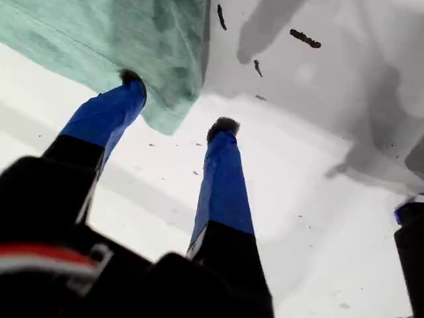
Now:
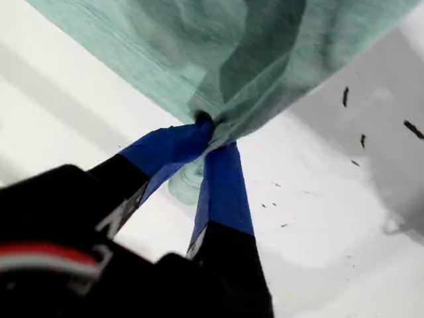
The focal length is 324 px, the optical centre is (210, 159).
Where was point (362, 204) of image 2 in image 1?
[288, 146]
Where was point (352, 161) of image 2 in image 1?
[257, 96]
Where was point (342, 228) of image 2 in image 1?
[281, 182]
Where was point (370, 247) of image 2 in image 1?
[317, 199]
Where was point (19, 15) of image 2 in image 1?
out of view
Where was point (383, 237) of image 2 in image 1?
[326, 183]
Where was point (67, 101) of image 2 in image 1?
out of view
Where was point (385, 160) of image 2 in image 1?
[290, 86]
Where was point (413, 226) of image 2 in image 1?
[350, 163]
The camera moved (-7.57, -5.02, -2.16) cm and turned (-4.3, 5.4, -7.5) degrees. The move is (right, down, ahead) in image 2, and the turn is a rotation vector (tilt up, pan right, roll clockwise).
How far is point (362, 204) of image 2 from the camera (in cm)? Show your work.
Match in image 1: (288, 146)
Lens distortion: small
With the camera's turn undone = (288, 146) rotated by (4.3, -5.4, 7.5) degrees = (259, 130)
Disparity in x = 259 − 362 = -103 px
Pixels from centre = 259 − 210 = 49 px
Depth = (focal length × move right − pixels from centre × move ahead) / disparity = (324 × (-7.57) − 49 × (-2.16)) / (-103) = (-2452.68 − (-105.84)) / (-103) = -2346.84 / (-103) = 22.8 cm
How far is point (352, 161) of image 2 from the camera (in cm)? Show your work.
Match in image 1: (257, 96)
Lens distortion: small
With the camera's turn undone = (257, 96) rotated by (4.3, -5.4, 7.5) degrees = (236, 76)
Disparity in x = 236 − 352 = -116 px
Pixels from centre = 236 − 210 = 26 px
Depth = (focal length × move right − pixels from centre × move ahead) / disparity = (324 × (-7.57) − 26 × (-2.16)) / (-116) = (-2452.68 − (-56.16)) / (-116) = -2396.52 / (-116) = 20.7 cm
